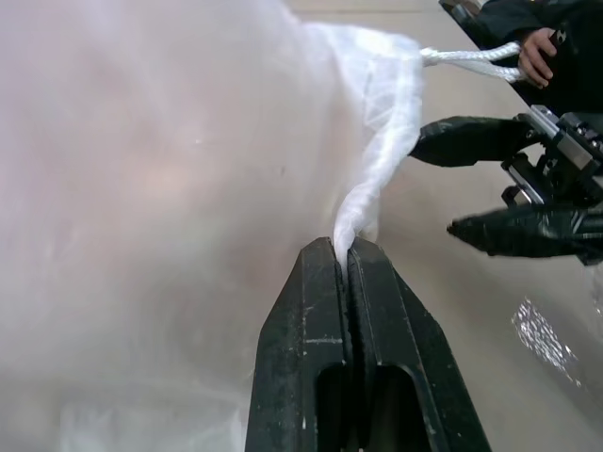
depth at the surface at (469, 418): 52 mm.
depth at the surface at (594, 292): 344 mm.
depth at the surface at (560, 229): 152 mm.
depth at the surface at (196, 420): 125 mm.
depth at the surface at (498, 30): 836 mm.
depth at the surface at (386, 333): 61 mm.
